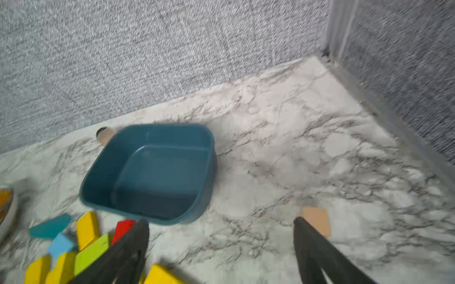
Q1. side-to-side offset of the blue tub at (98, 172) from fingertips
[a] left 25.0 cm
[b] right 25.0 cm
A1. [a]

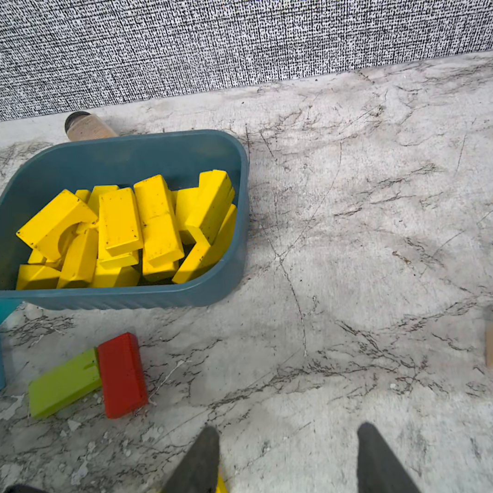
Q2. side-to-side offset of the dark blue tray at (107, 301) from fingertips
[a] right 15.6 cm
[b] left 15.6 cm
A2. [b]

